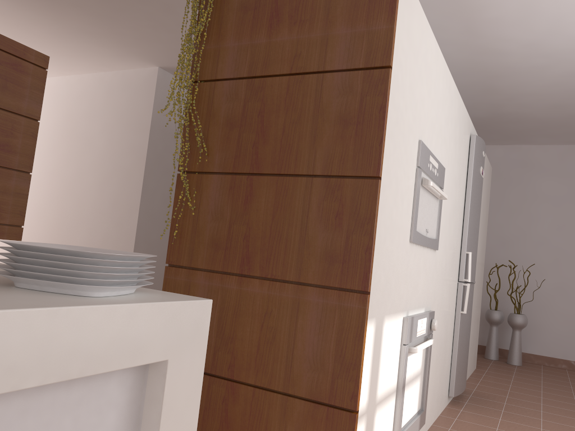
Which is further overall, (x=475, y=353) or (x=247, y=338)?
(x=475, y=353)

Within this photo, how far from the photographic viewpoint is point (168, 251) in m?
2.12

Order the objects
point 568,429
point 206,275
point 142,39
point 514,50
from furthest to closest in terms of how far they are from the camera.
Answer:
1. point 142,39
2. point 514,50
3. point 568,429
4. point 206,275

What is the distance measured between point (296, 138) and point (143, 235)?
10.0 feet

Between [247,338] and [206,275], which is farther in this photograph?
[206,275]

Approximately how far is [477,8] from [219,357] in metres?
2.52

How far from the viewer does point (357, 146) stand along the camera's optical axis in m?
1.78

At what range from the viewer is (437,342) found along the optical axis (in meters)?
2.93

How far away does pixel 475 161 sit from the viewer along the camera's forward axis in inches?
140

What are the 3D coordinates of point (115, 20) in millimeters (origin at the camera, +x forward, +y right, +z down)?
(3732, -1290, -1462)

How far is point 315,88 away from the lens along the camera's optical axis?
1890 mm

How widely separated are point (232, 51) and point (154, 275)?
123 inches

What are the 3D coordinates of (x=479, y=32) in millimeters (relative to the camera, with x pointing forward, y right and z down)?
(3291, 1267, -1212)

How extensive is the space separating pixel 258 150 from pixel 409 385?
1.29 m

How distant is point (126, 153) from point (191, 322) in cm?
409

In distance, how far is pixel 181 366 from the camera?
88 centimetres

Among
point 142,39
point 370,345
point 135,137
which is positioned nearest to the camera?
point 370,345

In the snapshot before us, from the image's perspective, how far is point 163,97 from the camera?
4.71 m

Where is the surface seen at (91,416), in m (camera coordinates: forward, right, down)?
(0.75, -0.30, 0.31)

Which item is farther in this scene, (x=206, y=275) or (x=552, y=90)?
(x=552, y=90)

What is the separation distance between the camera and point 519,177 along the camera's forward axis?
588cm

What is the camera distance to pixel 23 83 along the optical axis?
3074 mm

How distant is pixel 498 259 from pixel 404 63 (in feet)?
15.0
